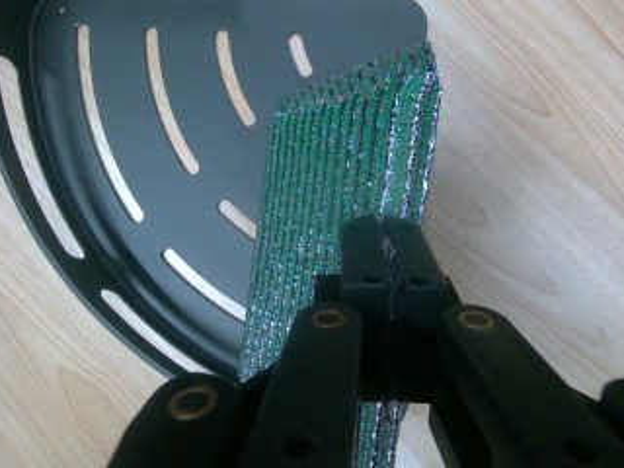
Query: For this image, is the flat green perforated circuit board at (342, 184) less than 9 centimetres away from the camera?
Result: no
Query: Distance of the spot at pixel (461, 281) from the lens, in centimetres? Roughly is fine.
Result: 21 centimetres
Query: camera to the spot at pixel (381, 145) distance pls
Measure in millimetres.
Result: 119 millimetres
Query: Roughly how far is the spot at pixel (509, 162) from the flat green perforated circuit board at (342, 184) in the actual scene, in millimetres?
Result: 121 millimetres
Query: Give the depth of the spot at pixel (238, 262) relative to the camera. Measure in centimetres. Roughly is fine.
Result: 23 centimetres
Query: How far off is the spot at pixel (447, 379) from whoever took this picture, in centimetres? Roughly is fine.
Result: 7 centimetres
